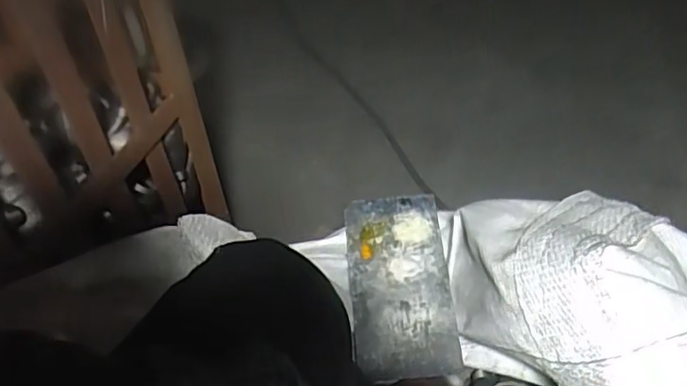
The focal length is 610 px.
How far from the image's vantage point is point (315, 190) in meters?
1.609

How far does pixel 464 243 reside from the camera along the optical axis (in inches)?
27.29

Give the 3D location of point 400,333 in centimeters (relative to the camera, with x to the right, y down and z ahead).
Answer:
(6.4, 15.8, 68.2)

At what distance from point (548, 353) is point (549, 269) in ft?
0.271

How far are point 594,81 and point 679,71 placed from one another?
194 millimetres

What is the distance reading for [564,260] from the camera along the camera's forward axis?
0.550 meters

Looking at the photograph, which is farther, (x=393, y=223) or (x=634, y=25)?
(x=634, y=25)

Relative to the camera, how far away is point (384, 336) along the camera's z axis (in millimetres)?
681

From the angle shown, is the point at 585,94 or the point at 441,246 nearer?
the point at 441,246

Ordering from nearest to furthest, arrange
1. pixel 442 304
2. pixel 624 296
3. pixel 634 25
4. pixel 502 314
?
pixel 624 296 → pixel 502 314 → pixel 442 304 → pixel 634 25

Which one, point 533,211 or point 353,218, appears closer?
point 533,211

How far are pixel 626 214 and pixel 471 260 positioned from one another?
0.168 m

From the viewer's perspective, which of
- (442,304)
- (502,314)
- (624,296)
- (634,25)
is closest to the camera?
(624,296)

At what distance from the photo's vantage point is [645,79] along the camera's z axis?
149.1 cm

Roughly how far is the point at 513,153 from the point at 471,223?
1.029 metres

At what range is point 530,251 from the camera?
0.590m

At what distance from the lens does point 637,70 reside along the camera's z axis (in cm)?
150.7

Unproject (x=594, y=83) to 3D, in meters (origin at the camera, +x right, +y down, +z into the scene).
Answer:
(0.642, -0.279, 1.555)

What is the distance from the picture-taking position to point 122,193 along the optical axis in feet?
2.776

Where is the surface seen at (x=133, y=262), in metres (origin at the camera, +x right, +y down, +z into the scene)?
(-0.221, 0.074, 0.646)

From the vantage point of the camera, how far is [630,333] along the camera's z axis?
0.511 m

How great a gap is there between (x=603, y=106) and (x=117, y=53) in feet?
3.942

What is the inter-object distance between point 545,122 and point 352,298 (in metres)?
1.066
